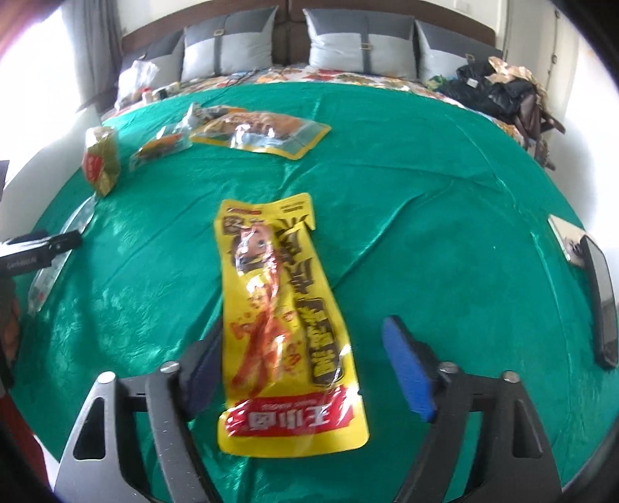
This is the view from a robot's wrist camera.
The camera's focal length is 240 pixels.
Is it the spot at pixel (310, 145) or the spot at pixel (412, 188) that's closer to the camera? Of the spot at pixel (310, 145) and the spot at pixel (412, 188), the one in front from the camera's view is the spot at pixel (412, 188).
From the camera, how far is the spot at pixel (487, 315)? The spot at pixel (487, 315) has a depth from the camera of 115 millimetres.
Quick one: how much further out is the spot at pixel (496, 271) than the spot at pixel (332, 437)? The depth gap between the spot at pixel (332, 437) and the farther spot at pixel (496, 271) is 58 millimetres.
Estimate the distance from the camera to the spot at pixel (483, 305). From where the picture was taken, the spot at pixel (483, 305) is about 119 millimetres away.
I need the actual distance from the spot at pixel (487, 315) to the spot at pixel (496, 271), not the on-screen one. A straight line from the spot at pixel (487, 315) to the spot at pixel (496, 271) would be 41 millimetres long.
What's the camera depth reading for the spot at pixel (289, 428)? Measured from the camera, the spot at pixel (289, 428) is 79 millimetres away.
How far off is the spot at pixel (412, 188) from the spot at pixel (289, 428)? The distance of the spot at pixel (289, 428) from the spot at pixel (412, 188) is about 193 millimetres.
